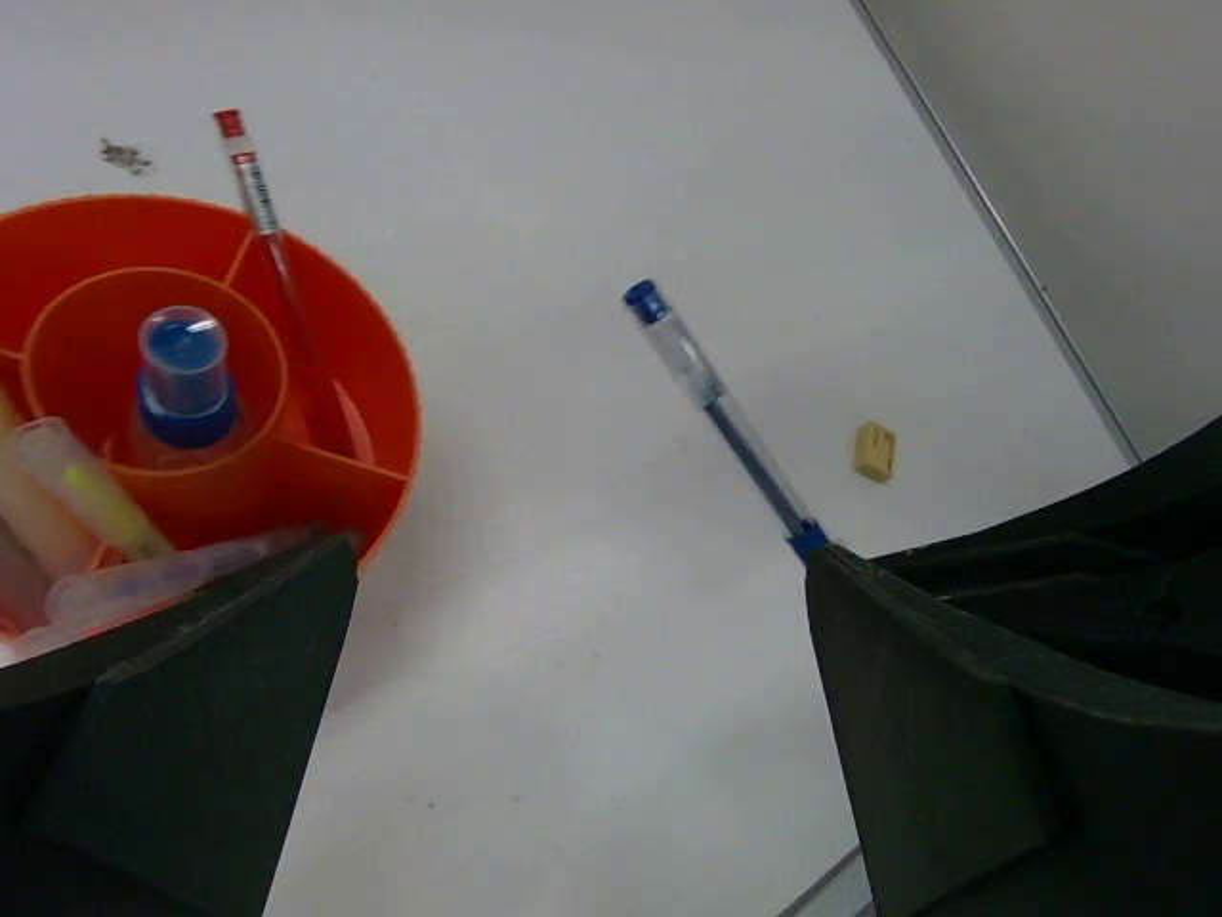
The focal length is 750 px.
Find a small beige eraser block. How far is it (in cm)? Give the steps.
Pixel: (875, 451)
Edges: (871, 479), (878, 422)
Size in the image = √((878 − 871)² + (479 − 422)²) = 57 px
Actual size ≈ 3.6 cm
Distance from the camera = focal length × actual size / size in the image = 750 × 3.6 / 57 = 47.4 cm
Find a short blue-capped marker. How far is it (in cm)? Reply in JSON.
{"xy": [186, 373], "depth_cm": 16.1}
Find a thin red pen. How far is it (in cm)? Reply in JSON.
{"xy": [268, 220], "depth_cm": 24.1}
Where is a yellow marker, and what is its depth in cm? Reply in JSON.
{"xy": [86, 501], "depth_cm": 17.9}
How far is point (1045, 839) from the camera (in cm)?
6.8
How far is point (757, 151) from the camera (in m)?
0.531
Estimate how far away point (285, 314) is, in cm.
26.0
